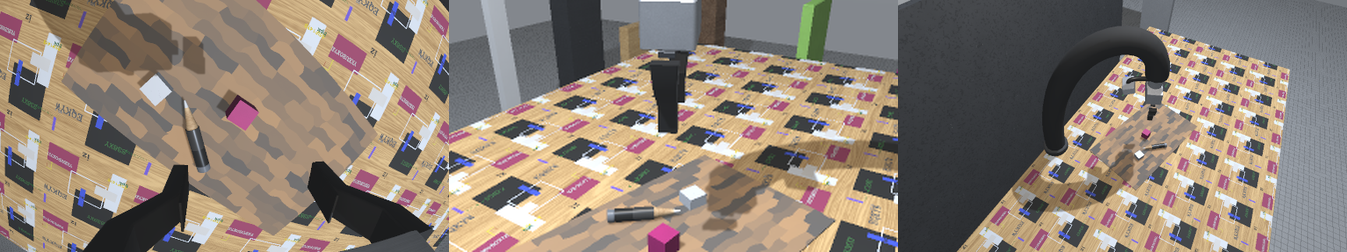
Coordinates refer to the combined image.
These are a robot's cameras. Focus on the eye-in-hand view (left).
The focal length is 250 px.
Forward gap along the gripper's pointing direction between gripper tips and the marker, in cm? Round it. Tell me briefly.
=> 15 cm from the fingertips.
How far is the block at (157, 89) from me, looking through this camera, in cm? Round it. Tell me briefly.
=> 27 cm from the camera.
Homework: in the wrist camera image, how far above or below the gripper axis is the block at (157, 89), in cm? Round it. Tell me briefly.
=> Estimate: 2 cm up.
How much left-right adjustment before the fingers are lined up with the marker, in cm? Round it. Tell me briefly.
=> That's 4 cm left.
